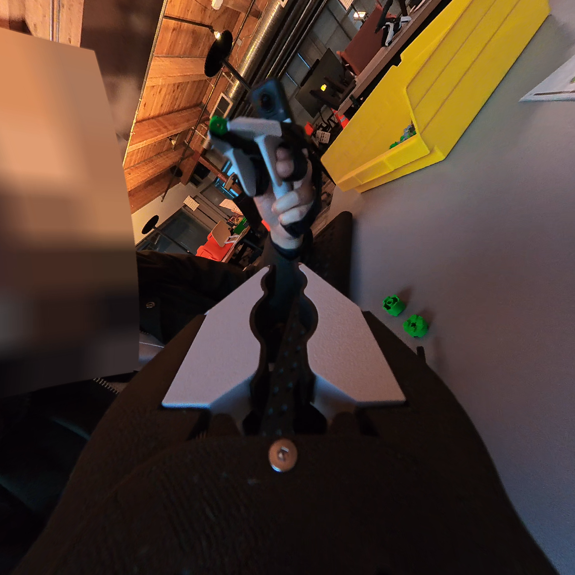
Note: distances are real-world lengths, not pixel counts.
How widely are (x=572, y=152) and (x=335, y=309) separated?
231 millimetres

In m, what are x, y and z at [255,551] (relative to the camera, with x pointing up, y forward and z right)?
(-0.042, 0.039, -0.005)

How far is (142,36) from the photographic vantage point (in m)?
2.731

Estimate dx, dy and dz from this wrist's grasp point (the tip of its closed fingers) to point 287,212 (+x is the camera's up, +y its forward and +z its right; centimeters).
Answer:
(8.0, 14.9, 0.1)

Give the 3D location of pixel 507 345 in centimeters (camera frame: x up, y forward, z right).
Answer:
(-3.2, 13.5, 12.3)

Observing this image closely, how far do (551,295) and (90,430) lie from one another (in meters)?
0.410

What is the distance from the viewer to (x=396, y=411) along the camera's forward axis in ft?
0.204

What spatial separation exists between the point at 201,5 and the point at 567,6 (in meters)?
5.696

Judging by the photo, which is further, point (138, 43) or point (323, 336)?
point (138, 43)

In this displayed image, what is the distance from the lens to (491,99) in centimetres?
31.2

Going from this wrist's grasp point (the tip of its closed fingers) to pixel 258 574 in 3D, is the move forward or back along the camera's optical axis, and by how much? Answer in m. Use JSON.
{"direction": "back", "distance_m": 0.116}

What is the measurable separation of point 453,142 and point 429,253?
189 mm

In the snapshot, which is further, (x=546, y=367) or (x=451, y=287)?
(x=451, y=287)

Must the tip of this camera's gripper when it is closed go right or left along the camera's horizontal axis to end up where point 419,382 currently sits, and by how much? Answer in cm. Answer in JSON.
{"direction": "right", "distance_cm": 3.9}

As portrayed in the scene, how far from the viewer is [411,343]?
7.23 inches

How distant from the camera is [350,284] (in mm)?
302

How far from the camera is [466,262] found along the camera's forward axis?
18.9 centimetres

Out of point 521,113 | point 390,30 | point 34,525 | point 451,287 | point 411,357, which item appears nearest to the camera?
point 411,357

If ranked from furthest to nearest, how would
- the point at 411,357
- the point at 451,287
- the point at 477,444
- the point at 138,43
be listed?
1. the point at 138,43
2. the point at 451,287
3. the point at 411,357
4. the point at 477,444

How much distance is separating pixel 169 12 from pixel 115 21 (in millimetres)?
1553

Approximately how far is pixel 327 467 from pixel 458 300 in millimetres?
174

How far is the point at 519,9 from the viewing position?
0.303m

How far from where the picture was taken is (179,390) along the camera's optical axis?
0.220 ft

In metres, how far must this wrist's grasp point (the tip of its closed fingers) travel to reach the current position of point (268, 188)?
0.191

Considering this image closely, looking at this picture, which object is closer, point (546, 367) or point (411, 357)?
point (411, 357)

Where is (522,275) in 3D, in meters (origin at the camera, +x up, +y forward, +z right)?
(0.008, 0.151, 0.147)

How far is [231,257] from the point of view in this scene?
118.19 inches
